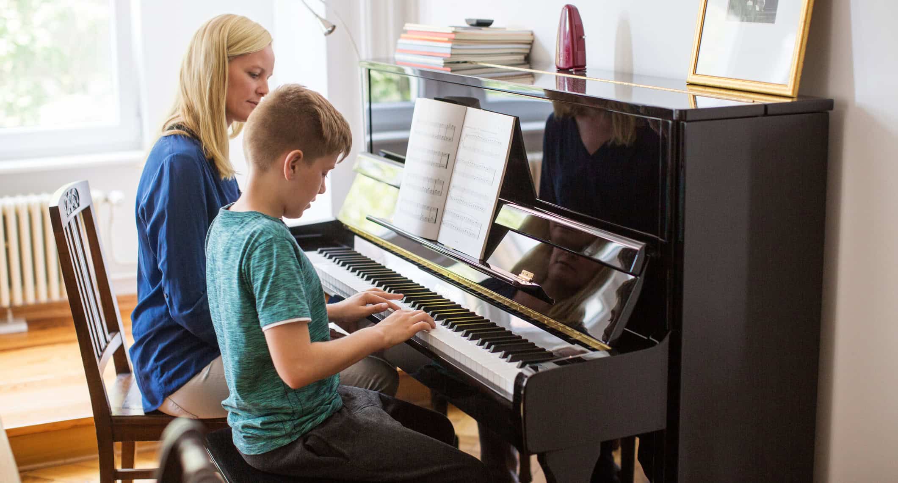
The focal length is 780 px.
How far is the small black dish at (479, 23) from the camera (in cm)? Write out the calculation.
Endpoints: (465, 22), (493, 23)
Real span ≈ 8.0 cm
Span in the image = √((493 − 465)² + (23 − 22)²) = 28 px
Depth = focal length × real span ÷ span in the image = 780 × 8.0 ÷ 28 = 222.9 cm
